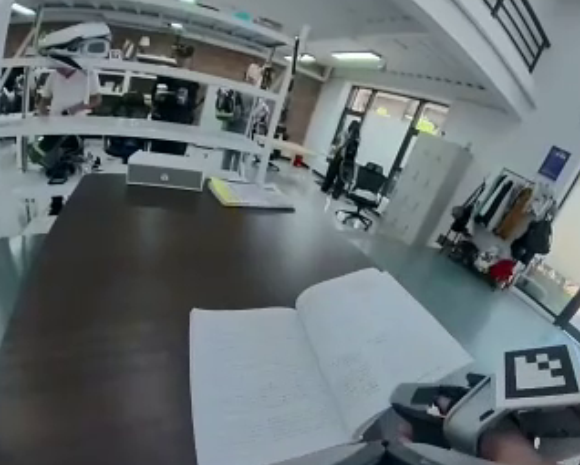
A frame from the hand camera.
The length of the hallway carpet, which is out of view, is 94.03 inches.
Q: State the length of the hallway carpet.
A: The hallway carpet is 94.03 inches long.
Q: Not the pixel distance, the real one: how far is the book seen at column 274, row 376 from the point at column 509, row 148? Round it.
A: About 4.7 m.
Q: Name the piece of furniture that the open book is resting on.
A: The dark brown table.
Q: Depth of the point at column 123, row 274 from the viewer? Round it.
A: About 0.5 m.
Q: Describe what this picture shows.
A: An open book with writing on its pages lies on a dark table in a bright workspace, with part of a gripper at the lower right and shelves, people, an office chair and a clothes rack in the background.
